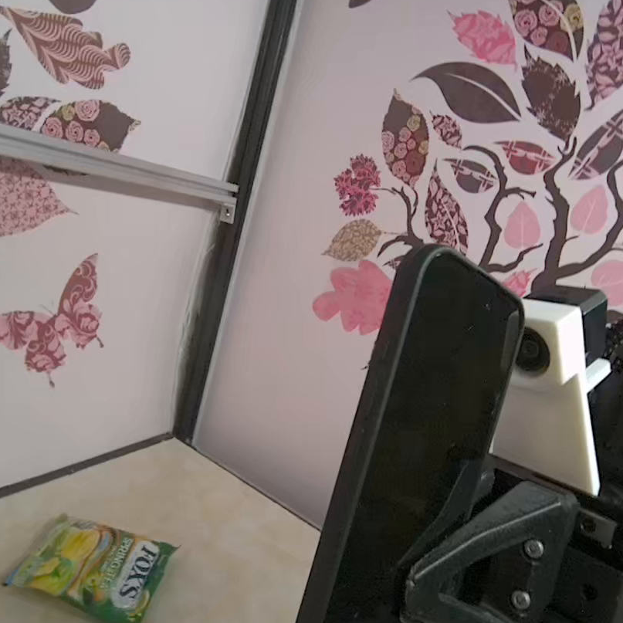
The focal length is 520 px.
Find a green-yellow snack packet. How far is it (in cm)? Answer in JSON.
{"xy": [92, 569], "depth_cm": 57.8}
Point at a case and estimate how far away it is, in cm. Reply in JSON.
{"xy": [412, 489], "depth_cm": 17.3}
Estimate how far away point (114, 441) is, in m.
0.884
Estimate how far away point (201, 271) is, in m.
0.933
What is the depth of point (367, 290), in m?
0.820
